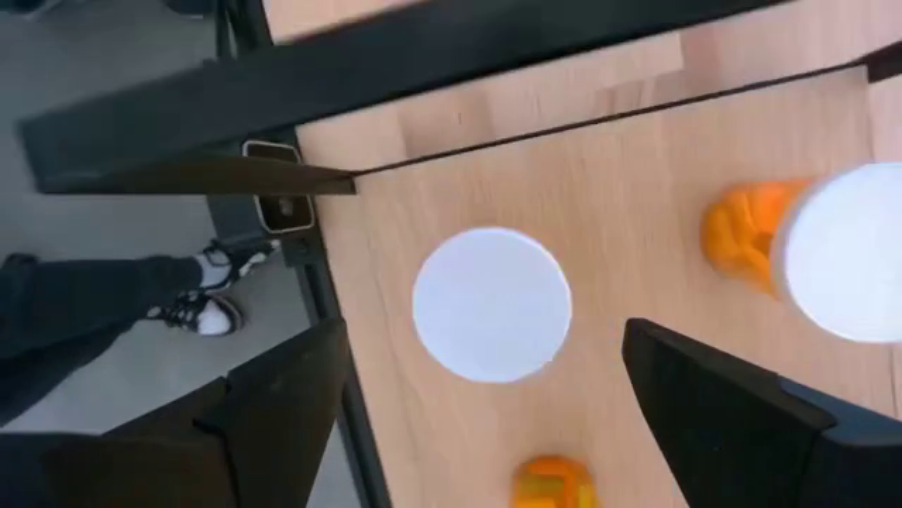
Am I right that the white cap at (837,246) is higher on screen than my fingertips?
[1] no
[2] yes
2
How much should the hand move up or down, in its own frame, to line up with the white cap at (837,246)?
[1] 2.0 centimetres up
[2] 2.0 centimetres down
1
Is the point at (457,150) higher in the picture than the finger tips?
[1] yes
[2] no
1
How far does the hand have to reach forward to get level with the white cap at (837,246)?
0.6 centimetres
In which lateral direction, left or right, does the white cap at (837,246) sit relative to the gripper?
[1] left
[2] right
2
